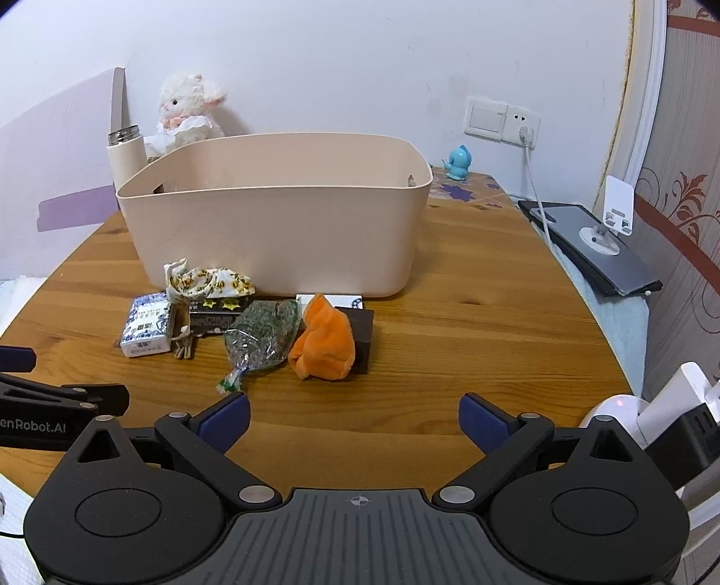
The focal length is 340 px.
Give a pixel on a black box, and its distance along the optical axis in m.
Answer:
(211, 318), 0.261 m

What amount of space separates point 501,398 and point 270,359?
0.18 metres

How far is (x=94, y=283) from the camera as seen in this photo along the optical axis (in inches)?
13.04

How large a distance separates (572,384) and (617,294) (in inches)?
13.54

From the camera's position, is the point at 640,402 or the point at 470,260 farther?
the point at 470,260

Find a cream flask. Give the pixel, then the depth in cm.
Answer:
[125,155], 39.8 cm

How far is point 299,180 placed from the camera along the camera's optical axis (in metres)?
0.43

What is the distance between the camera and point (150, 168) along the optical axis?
31.1 centimetres

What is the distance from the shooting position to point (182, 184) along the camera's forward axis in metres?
0.38

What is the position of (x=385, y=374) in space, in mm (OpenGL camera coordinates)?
(20, -63, -255)

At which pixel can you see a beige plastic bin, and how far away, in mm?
(280, 225), 255 mm

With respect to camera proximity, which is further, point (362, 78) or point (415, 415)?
point (362, 78)

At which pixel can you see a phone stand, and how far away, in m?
(618, 202), 0.485 m

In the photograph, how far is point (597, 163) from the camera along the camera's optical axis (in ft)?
2.12

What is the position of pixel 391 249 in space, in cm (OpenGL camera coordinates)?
(2.6, 3.6, -27.8)

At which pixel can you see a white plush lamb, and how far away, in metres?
(188, 106), 0.524 metres

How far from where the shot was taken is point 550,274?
386mm

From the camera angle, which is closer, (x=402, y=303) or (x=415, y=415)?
(x=415, y=415)

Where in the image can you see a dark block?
(363, 337)

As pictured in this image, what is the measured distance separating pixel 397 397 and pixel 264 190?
180 millimetres

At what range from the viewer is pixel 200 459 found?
2.53 inches

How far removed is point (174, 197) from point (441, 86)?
0.59 m

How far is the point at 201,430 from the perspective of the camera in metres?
0.09
